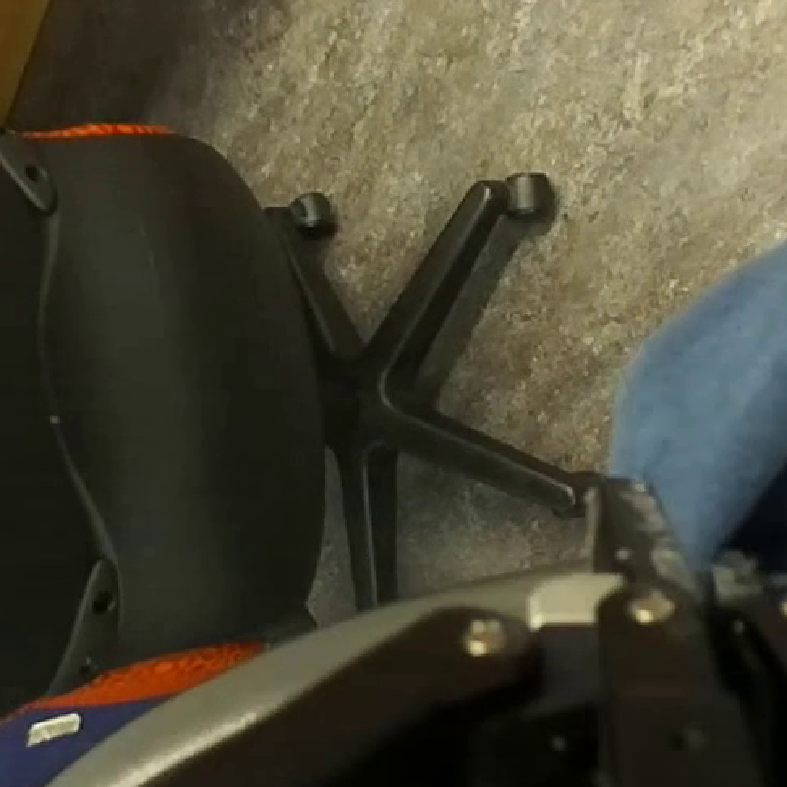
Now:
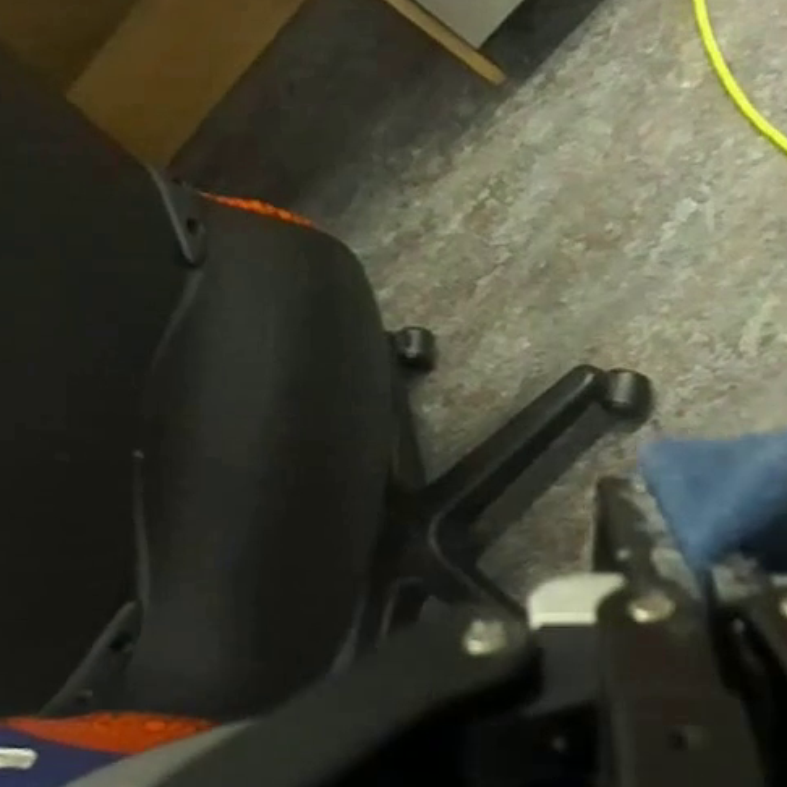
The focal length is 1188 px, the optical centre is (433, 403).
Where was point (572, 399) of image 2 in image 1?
[478, 219]
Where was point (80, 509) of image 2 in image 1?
[14, 493]
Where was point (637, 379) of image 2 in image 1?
[535, 180]
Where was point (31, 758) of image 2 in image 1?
[76, 722]
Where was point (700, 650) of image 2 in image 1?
on the gripper
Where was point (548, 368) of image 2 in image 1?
[446, 195]
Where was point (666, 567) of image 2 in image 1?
on the gripper
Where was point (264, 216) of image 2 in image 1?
[103, 138]
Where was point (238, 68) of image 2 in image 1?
out of view
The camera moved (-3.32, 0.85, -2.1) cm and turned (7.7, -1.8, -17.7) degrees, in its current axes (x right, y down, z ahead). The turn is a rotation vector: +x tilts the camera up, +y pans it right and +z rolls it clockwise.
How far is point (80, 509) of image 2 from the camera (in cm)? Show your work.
Same point in image 1: (14, 493)
Lens distortion: small
Corrected for the turn = (14, 493) rotated by (-7.7, 1.8, 17.7) degrees = (18, 524)
Shift in x = 18 − 80 = -62 px
Pixels from centre = 18 − 433 = -415 px
Depth = (focal length × move right − pixels from centre × move ahead) / shift = (1188 × (-3.32) − (-415) × (-2.1)) / (-62) = (-3944.16 − 871.5) / (-62) = -4815.66 / (-62) = 77.7 cm
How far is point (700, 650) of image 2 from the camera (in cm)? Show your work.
Same point in image 1: it moves with the camera, so can't triangulate
Depth by eye ≈ 11.8 cm
